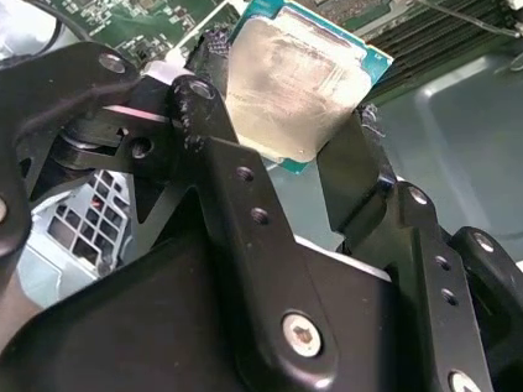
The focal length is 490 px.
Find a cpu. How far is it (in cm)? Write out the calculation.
Pixel: (302, 84)
Edges: (229, 50), (346, 117)
Apparent size = sqrt((346 - 229)^2 + (117 - 50)^2) = 135 px
Real size ≈ 4.1 cm
Depth = focal length * real size / apparent size = 490 * 4.1 / 135 = 14.9 cm
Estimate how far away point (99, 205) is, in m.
0.346
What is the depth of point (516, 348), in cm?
9.3
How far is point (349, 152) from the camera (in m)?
0.143
